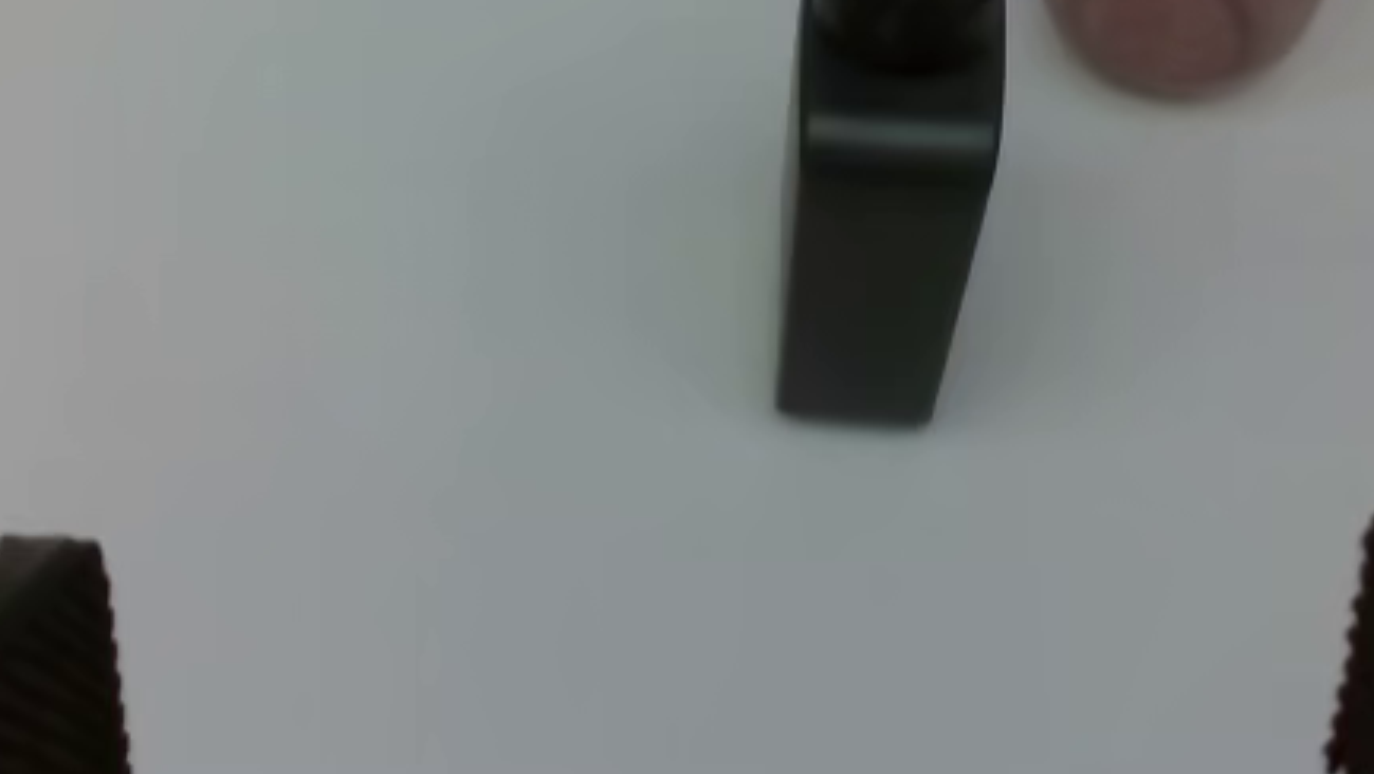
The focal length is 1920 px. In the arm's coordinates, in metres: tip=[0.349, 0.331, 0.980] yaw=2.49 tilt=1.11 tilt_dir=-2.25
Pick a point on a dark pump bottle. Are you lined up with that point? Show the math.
Dark pump bottle: pixel (899, 17)
Where the gripper would land if lowered straight down: below the picture
Error right in the picture ≈ 0.039 m
Error up in the picture ≈ 0.152 m
Picture right, in the arm's axes = (cos(yaw), sin(yaw)) = (cos(2.49), sin(2.49)) = (-0.795, 0.606)
Picture up, in the arm's axes = (-sin(yaw), cos(yaw)) = (-0.606, -0.795)
Move = error right × picture right + error up × picture up = 0.039 × (-0.795, 0.606) + 0.152 × (-0.606, -0.795) = (-0.123, -0.097) m
Goal = tip + move = (0.349, 0.331) + (-0.123, -0.097) = (0.226, 0.234) m
Distance to move = √((-0.123)² + (-0.097)²) = 0.157 m
Lined up (within 0.02 m)? 0.157 ≥ 0.02, so no
